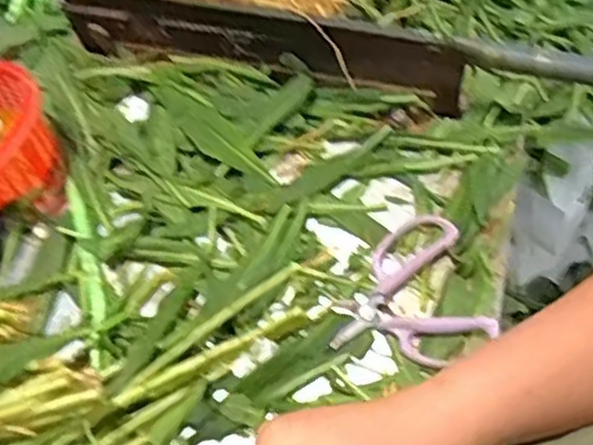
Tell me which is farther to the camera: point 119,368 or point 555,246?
point 555,246

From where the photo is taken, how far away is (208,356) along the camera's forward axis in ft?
1.990

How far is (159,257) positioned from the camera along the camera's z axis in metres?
0.674

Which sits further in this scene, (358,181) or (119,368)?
(358,181)

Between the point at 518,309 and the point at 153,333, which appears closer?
the point at 153,333

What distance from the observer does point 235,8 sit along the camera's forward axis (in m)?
0.684

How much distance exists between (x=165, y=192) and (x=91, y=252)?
0.085 metres

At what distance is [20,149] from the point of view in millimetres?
700

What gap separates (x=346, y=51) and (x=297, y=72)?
0.054 metres

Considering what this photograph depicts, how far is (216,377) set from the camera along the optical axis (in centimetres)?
61.9

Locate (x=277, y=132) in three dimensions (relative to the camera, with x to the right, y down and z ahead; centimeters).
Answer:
(-1.8, -8.7, 71.6)

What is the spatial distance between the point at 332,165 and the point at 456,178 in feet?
0.390

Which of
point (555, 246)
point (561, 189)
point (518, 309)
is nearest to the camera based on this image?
point (555, 246)

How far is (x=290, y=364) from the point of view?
0.617 m

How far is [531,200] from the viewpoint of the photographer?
0.822 m

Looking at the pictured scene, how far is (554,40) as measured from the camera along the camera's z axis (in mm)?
954

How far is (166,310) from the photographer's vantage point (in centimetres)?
64.8

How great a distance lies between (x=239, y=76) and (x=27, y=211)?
234mm

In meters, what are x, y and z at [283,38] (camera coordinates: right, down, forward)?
(-0.011, -0.173, 0.695)

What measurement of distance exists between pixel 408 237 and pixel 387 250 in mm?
27

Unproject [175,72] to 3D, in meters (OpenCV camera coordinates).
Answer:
(-0.119, -0.149, 0.747)

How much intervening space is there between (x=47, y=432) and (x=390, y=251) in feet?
1.025

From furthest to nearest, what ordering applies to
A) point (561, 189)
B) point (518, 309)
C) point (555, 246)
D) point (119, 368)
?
point (518, 309), point (561, 189), point (555, 246), point (119, 368)
